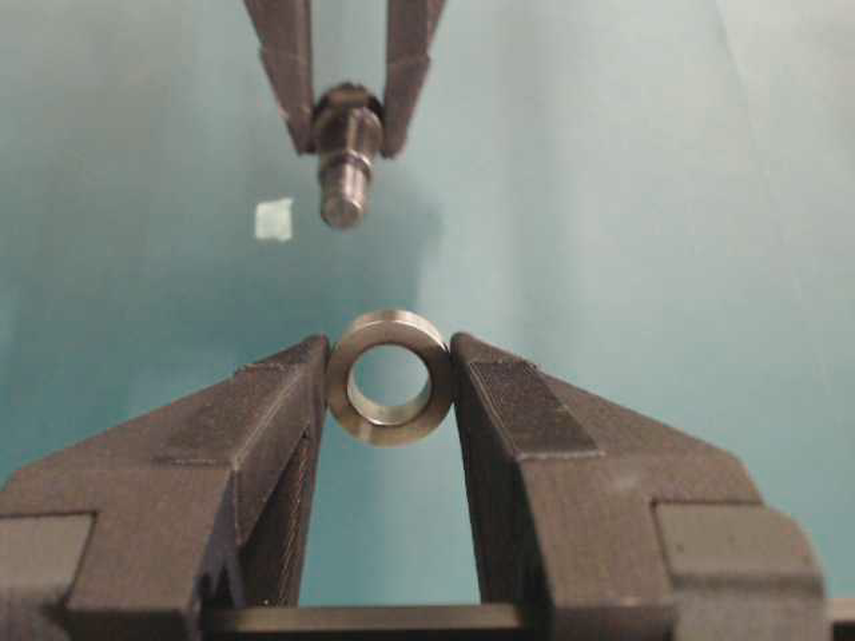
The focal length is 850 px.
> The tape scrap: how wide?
12 mm
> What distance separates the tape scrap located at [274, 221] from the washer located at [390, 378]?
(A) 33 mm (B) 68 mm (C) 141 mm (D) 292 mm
B
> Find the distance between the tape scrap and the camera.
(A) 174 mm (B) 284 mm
B
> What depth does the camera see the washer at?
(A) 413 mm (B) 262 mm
B
